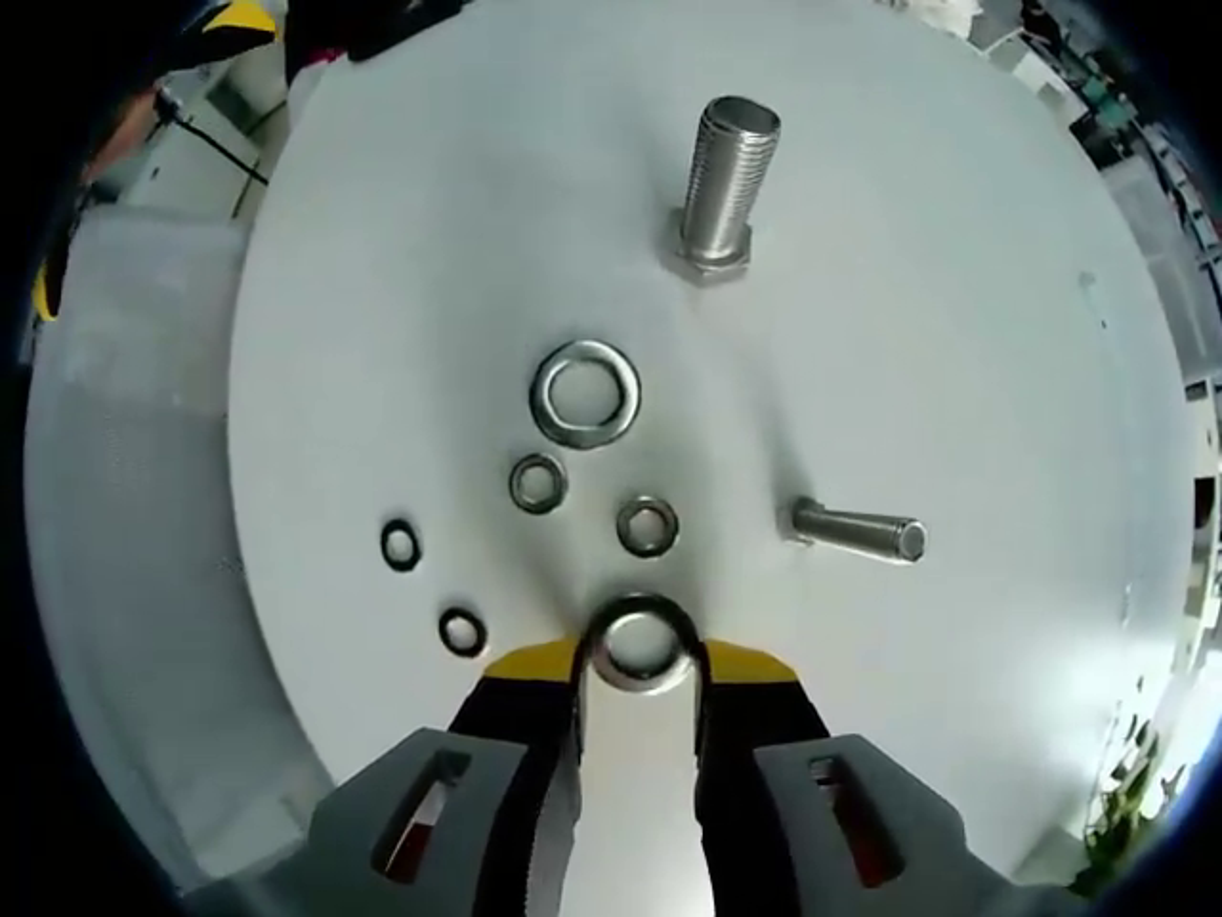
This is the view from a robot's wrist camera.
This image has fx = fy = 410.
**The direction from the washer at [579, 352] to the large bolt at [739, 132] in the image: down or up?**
up

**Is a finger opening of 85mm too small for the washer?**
nope

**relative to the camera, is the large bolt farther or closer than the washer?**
closer

